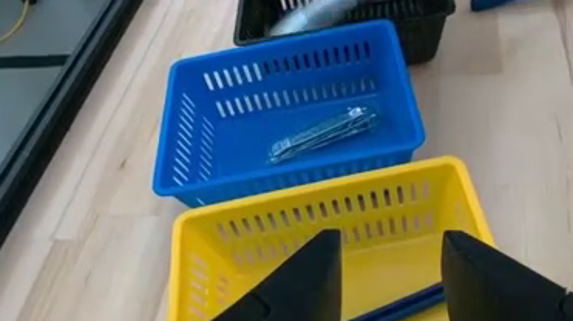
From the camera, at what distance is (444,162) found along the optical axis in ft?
0.80

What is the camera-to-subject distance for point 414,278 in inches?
10.66

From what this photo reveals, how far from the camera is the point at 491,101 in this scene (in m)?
0.34

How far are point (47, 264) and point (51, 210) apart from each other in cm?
4.5

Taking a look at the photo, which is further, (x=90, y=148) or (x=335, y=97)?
(x=90, y=148)

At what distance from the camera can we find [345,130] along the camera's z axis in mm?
340

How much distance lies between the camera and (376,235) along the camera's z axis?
0.28 meters

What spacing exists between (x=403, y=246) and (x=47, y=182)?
0.886ft

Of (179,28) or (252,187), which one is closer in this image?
(252,187)

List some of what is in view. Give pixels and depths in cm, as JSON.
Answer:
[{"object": "metal nail clipper", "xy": [320, 131], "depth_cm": 34.1}, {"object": "yellow bin", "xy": [388, 270], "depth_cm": 27.8}]

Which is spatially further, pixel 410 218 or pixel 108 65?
pixel 108 65

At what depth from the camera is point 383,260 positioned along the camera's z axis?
28.3 centimetres

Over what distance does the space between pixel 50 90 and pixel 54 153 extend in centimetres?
6.0

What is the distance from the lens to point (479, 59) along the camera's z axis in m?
0.36

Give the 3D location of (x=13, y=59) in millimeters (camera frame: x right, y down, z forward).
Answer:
(-1092, -408, 2168)

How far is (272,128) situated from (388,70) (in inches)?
3.73

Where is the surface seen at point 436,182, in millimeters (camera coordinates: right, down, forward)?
(78, 12, 252)

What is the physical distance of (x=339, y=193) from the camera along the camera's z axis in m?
0.26
